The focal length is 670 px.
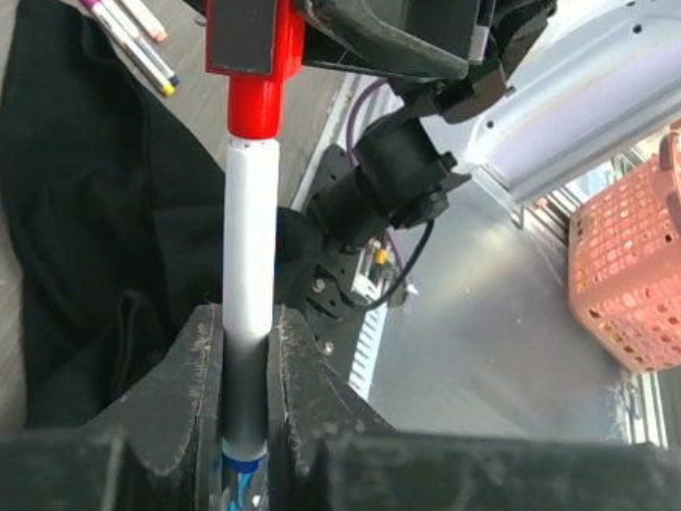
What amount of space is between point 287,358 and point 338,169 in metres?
0.580

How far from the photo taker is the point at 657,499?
3.5 centimetres

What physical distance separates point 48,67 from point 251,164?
1.465 ft

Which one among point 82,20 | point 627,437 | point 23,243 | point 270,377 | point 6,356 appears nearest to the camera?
point 270,377

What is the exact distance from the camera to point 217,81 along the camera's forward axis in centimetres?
62.7

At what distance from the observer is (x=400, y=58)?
14.0 cm

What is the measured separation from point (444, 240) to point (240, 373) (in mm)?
677

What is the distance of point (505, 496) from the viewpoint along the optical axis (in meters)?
0.034

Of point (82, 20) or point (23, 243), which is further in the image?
point (82, 20)

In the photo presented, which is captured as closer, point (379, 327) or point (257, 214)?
point (257, 214)

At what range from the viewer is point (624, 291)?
2.705 ft

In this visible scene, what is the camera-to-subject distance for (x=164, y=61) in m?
0.587

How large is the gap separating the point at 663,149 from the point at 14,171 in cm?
79.8

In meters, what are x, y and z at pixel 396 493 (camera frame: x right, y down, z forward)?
(0.003, 0.011, 0.033)

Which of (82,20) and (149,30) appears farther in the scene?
(149,30)

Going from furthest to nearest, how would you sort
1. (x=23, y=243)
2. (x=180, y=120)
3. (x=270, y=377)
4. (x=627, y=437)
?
1. (x=627, y=437)
2. (x=180, y=120)
3. (x=23, y=243)
4. (x=270, y=377)

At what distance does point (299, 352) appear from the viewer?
110 mm

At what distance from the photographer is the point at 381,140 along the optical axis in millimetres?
544

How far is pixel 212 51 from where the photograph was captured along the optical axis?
102 millimetres

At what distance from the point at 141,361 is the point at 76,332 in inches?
2.31

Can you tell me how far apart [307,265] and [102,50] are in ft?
0.770

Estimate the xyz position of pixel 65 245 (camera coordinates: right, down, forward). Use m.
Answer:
(-0.179, -0.006, 0.415)

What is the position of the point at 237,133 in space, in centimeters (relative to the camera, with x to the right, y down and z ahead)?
(-1.7, -2.0, 10.7)
